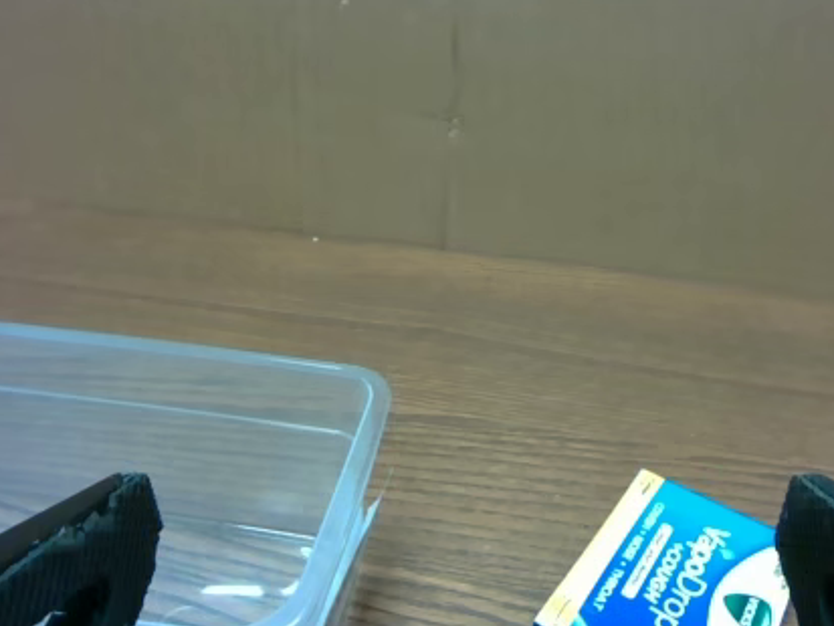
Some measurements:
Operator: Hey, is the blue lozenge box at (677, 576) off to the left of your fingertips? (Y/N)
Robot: N
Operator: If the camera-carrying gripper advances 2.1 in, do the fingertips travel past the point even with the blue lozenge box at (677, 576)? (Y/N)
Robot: N
